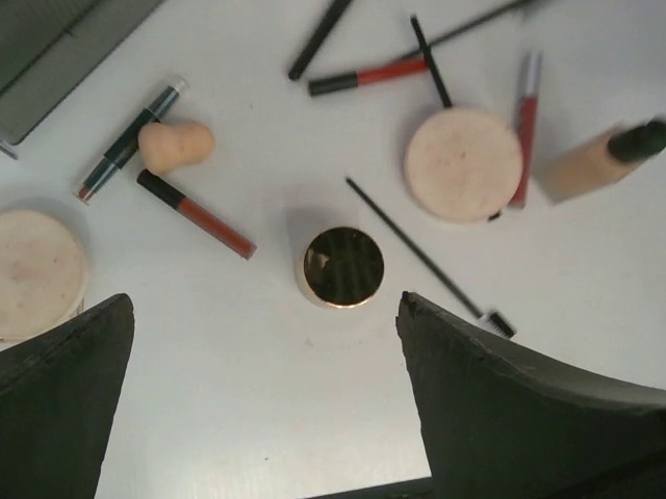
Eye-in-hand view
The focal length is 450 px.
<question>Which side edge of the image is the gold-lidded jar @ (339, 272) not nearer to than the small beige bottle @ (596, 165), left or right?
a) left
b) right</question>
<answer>b</answer>
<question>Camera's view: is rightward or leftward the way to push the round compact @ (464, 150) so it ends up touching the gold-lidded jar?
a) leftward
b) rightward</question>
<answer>a</answer>
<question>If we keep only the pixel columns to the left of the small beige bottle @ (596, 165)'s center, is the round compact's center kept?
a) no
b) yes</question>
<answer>b</answer>
